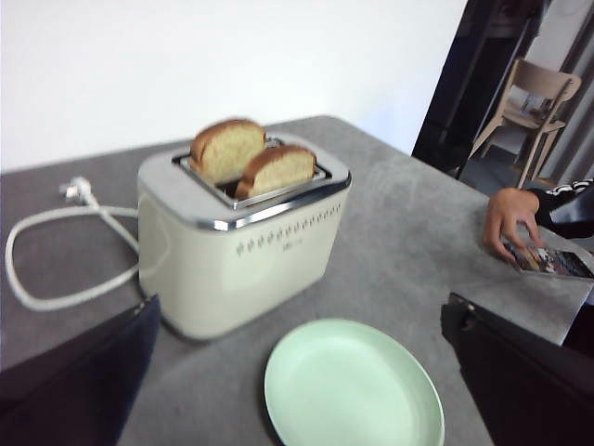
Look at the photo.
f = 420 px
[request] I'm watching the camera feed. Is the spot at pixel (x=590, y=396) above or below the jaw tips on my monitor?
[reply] Below.
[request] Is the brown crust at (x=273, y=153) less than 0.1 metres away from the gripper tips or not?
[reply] Nope.
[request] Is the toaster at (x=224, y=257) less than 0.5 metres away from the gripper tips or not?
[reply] Yep.
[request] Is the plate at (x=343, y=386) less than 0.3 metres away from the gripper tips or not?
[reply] Nope.
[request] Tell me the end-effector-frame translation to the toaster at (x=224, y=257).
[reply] 0.081 metres to the left, 0.110 metres down, 0.272 metres forward.
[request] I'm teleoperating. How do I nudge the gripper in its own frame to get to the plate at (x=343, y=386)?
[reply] 0.046 metres to the right, 0.275 metres down, 0.277 metres forward.
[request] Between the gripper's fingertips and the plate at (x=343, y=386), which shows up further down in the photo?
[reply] The plate at (x=343, y=386).
